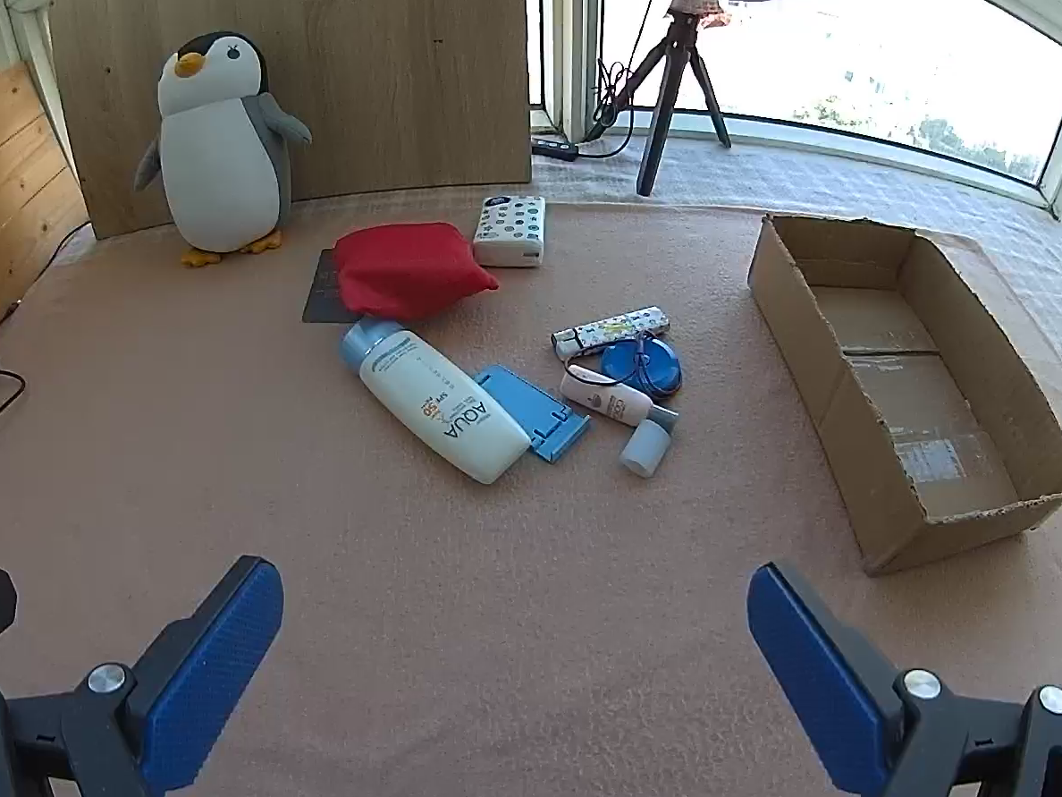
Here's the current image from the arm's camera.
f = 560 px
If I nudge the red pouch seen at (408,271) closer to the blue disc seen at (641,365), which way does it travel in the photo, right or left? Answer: right
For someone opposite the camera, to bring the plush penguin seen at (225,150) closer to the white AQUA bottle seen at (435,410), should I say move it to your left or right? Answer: left
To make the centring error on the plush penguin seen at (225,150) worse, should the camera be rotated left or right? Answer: right
